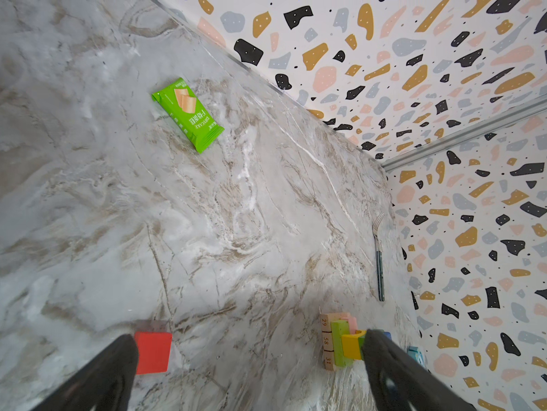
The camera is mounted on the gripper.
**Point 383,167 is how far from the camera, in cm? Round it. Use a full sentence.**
Measured from the camera, point 383,167 is 85 cm away.

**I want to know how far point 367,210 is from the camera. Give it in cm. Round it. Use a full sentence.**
Point 367,210 has a depth from the camera of 65 cm.

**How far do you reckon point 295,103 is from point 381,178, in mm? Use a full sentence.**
Going straight from point 295,103 to point 381,178 covers 425 mm.

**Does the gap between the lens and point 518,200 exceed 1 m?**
nope

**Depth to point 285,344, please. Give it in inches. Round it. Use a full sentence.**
From where the picture was taken, point 285,344 is about 13 in away.

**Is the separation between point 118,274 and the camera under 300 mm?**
yep

